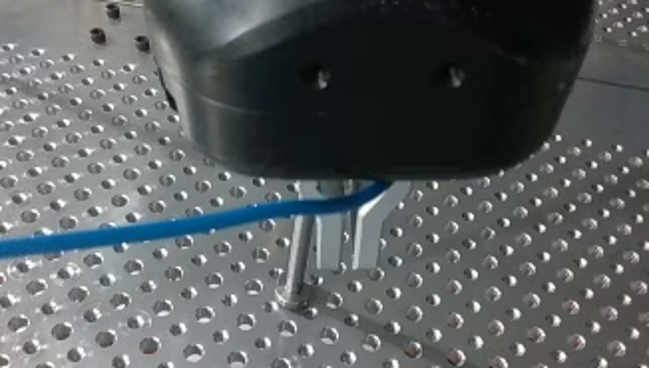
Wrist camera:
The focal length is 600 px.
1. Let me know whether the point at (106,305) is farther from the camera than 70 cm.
no
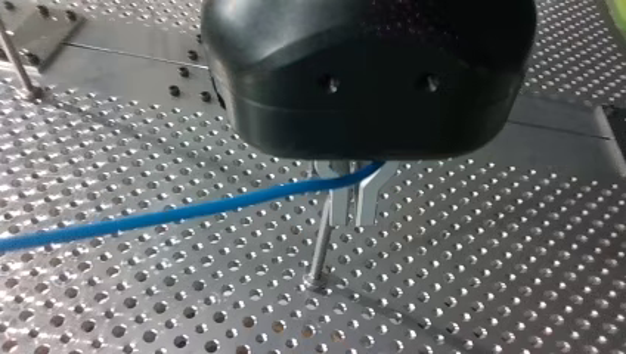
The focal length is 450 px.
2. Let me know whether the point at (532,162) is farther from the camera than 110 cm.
no
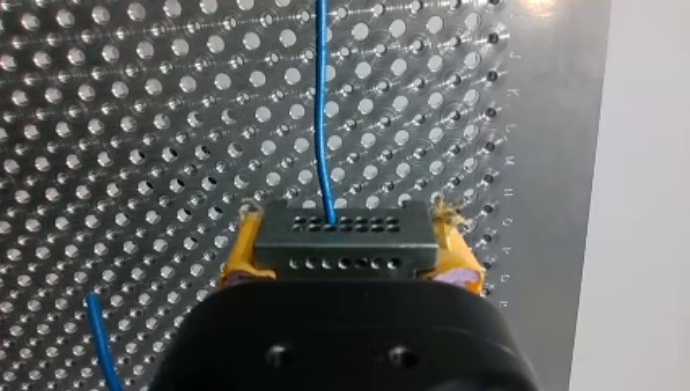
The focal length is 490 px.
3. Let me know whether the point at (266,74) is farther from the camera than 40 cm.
no
